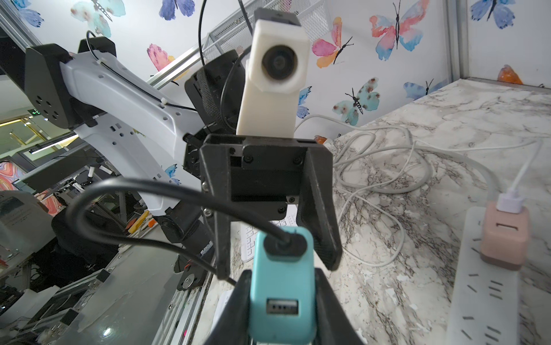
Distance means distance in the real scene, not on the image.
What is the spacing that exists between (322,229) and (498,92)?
1.859 ft

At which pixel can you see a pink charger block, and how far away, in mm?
(504,239), 169 mm

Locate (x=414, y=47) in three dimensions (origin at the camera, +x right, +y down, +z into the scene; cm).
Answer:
(38.9, -32.5, 54.3)

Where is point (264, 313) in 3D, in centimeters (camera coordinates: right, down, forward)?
(-0.4, 4.6, 6.7)

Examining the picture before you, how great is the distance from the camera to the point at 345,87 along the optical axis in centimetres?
60.3

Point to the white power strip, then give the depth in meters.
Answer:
[483, 298], 0.178 meters

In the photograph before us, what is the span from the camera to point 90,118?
29.0 cm

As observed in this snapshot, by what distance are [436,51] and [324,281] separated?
726 mm

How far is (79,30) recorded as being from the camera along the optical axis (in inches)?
21.42

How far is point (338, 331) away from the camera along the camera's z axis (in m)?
0.06

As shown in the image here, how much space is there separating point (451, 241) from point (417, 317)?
10.3 cm

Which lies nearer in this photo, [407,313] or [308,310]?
[308,310]

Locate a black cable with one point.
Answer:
[149, 185]

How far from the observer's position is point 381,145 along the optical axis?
466mm

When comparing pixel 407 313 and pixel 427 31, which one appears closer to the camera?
pixel 407 313

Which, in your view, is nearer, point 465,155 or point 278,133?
point 278,133

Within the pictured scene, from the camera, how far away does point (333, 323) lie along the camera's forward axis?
0.208 feet

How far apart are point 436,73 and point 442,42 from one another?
7.5cm

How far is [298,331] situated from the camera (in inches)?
2.59

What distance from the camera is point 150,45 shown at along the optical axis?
1.832 feet
